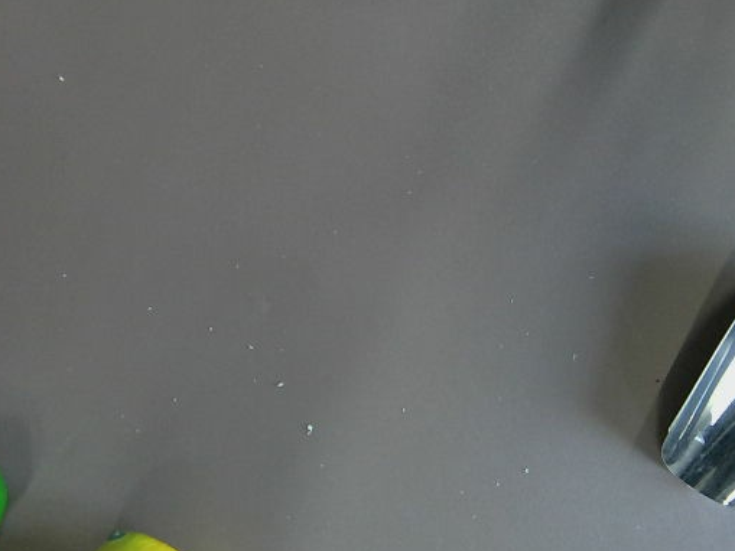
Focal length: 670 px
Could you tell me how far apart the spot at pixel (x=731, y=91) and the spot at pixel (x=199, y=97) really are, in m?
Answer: Approx. 0.284 meters.
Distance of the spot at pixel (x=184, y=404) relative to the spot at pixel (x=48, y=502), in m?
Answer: Approx. 0.084 meters.
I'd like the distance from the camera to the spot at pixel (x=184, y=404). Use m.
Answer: Approx. 0.347 meters.
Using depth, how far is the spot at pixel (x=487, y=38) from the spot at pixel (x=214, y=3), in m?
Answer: Approx. 0.146 meters.
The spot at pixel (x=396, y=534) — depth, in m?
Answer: Approx. 0.347 meters.
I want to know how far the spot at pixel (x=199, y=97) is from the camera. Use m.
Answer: Approx. 0.349 meters.
